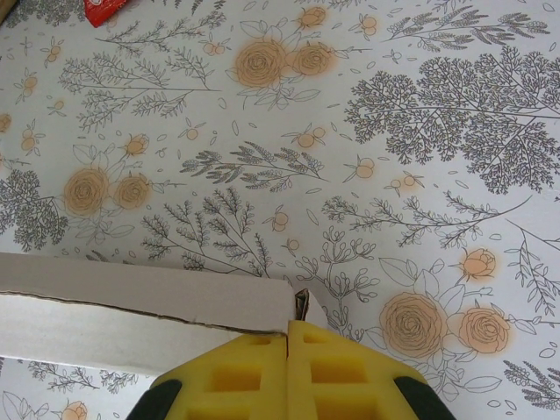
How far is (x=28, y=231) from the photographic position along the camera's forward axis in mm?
275

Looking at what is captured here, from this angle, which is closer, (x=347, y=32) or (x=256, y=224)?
(x=256, y=224)

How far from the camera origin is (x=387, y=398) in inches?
2.27

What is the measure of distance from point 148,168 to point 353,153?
0.515 ft

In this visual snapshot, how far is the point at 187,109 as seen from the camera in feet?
0.900

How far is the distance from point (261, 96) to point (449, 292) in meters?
0.191

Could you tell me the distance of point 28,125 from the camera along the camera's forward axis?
11.80 inches

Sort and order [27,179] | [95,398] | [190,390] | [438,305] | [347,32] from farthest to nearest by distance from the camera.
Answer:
[27,179] > [347,32] > [95,398] > [438,305] > [190,390]

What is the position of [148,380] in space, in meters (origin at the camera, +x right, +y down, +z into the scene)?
(-0.089, 0.116, 0.231)

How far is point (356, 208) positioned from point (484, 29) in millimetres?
162

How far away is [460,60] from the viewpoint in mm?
243

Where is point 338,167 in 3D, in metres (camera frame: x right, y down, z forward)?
(0.041, -0.030, 0.241)

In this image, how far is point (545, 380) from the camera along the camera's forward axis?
0.629ft

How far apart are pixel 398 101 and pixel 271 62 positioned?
103mm

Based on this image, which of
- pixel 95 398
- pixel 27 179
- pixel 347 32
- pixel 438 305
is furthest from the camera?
pixel 27 179

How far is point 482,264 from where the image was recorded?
0.692 feet

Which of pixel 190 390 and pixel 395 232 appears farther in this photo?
pixel 395 232

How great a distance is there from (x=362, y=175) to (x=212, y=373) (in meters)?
0.191

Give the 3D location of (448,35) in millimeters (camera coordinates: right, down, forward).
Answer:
(124, -128, 248)

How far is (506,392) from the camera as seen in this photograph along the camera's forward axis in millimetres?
194

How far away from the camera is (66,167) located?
11.12 inches

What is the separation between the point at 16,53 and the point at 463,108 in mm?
393
